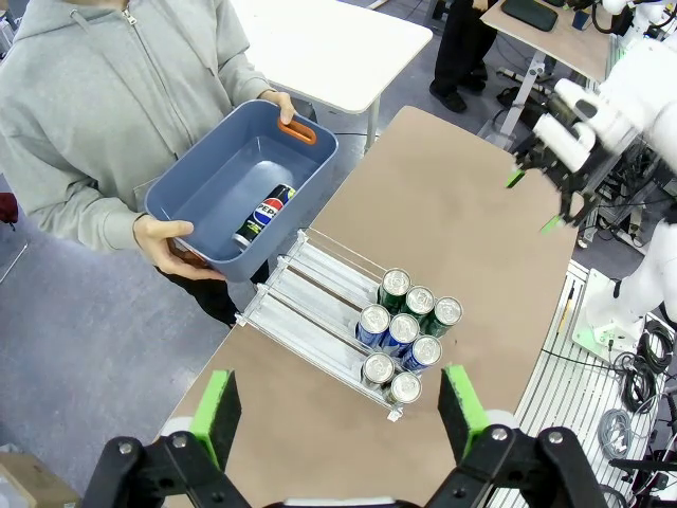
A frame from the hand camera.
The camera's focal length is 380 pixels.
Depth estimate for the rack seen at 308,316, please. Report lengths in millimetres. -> The depth is 773mm.
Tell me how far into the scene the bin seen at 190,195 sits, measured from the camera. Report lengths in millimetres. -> It's 617mm away.
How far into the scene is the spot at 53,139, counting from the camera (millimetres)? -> Somewhere near 410mm.
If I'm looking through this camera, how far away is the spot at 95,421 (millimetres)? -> The spot at 95,421 sits about 1429mm away.
